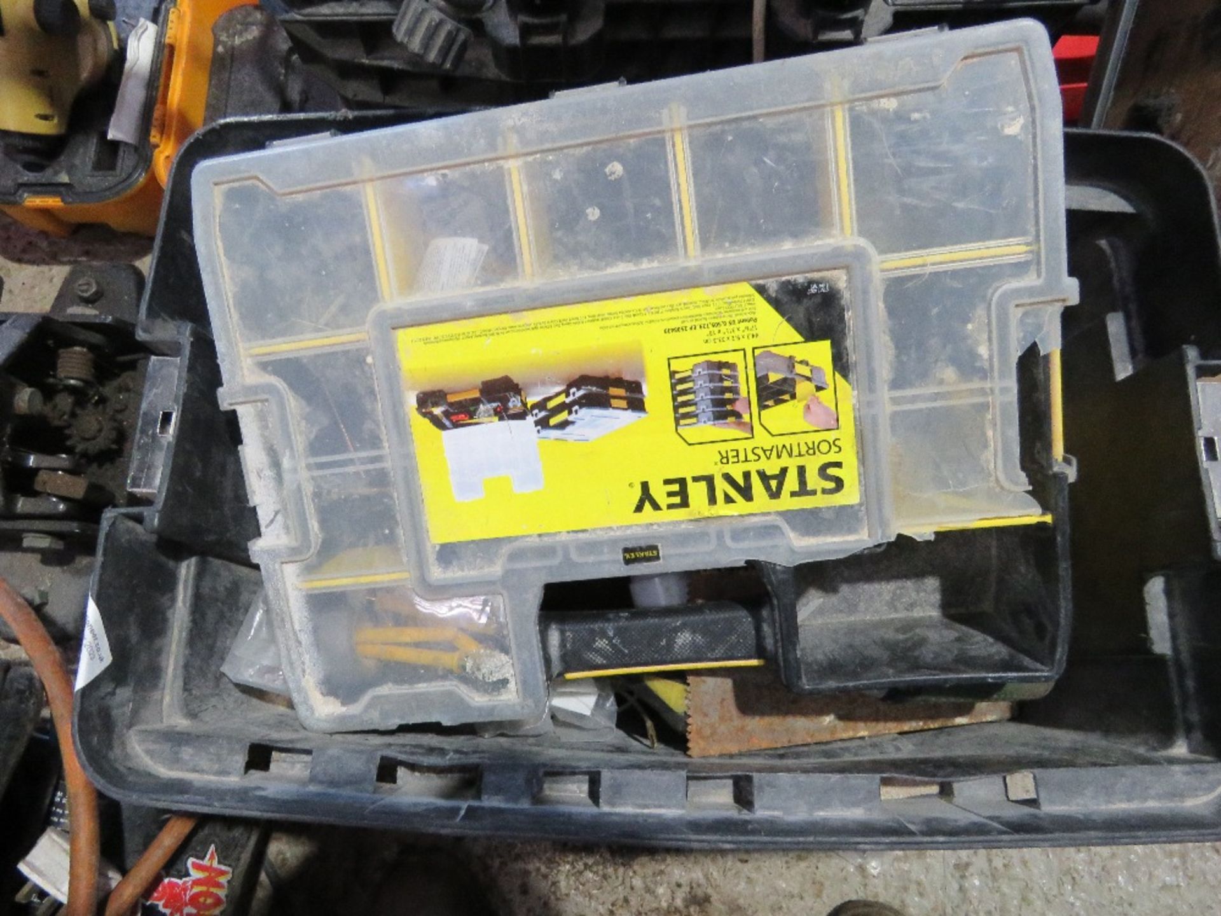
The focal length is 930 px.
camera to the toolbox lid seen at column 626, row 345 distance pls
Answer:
46.3 cm
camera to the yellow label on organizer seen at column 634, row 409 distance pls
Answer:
46.4 cm
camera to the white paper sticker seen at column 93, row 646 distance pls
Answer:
46.8 cm
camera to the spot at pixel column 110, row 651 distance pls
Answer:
47.2 cm
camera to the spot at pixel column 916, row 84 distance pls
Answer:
44.6 cm
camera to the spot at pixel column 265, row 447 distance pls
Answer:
49.1 cm
